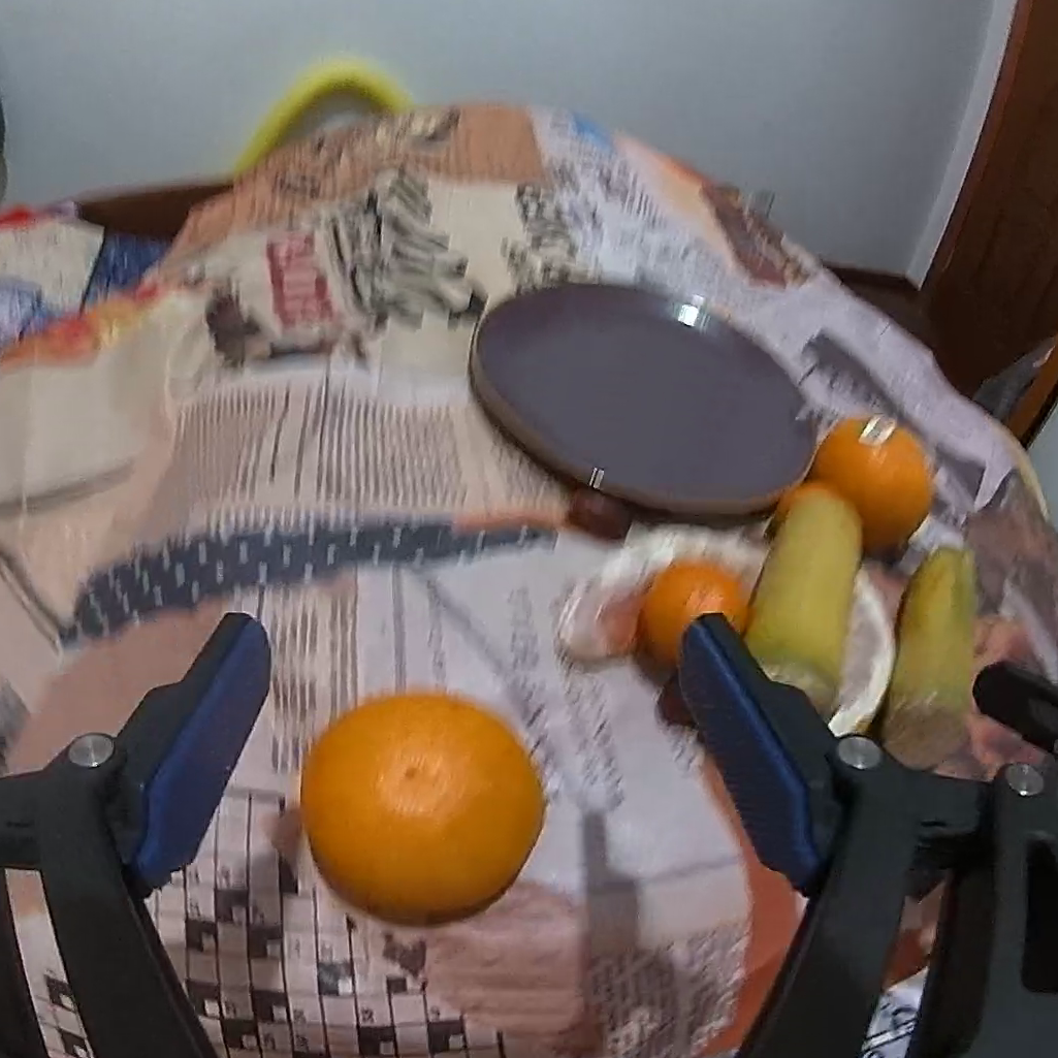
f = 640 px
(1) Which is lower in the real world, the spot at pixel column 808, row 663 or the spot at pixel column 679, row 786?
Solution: the spot at pixel column 679, row 786
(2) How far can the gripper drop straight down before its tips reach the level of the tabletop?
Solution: 0.07 meters
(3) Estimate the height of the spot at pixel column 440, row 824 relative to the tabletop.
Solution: 0.04 meters
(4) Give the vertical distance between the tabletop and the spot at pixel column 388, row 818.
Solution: 0.04 meters
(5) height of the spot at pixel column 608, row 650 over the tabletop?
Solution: 0.00 meters
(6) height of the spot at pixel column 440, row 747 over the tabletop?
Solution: 0.04 meters
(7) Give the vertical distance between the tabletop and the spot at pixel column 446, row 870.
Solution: 0.03 meters
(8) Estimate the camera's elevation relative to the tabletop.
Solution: 0.19 meters
